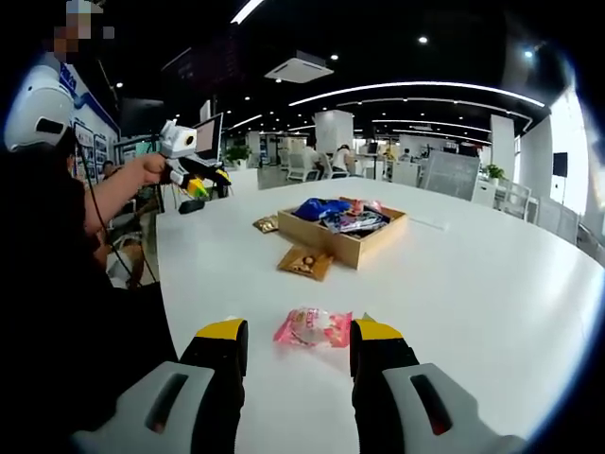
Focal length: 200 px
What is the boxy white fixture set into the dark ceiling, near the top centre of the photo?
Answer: It looks like a ceiling air-conditioning unit.
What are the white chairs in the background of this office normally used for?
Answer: sitting on
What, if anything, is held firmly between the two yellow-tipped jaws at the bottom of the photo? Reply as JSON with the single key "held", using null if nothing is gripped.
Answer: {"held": null}
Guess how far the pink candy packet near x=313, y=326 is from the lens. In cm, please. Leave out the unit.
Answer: 16.0
